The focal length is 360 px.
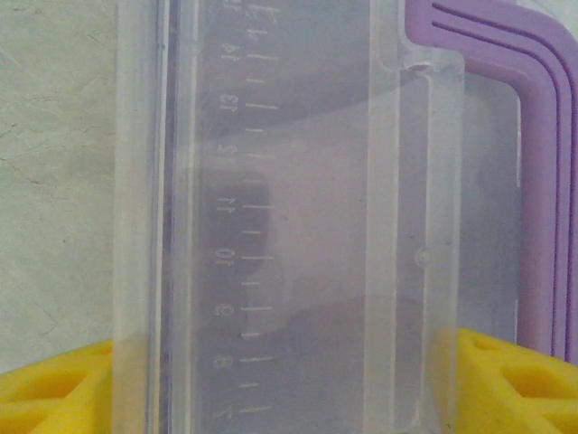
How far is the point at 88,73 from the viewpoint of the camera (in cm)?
16.5

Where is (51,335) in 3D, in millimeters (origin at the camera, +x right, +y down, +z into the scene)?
(-109, 55, 165)

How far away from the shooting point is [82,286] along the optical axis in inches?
6.56

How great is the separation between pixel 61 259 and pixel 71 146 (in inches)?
2.07

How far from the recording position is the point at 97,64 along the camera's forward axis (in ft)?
0.543

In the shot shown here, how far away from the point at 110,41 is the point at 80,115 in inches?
1.50

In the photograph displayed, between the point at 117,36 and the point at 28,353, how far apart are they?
15.2 centimetres

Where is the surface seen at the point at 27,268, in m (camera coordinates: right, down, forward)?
(-0.119, 0.023, 0.162)

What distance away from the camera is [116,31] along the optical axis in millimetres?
160

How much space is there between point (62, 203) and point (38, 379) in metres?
0.119

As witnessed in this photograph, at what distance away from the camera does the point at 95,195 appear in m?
0.167

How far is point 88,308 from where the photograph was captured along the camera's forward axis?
0.167m

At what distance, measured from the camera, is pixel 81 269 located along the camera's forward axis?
0.546 ft

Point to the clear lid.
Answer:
[297, 226]

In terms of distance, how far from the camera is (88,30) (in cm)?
16.5
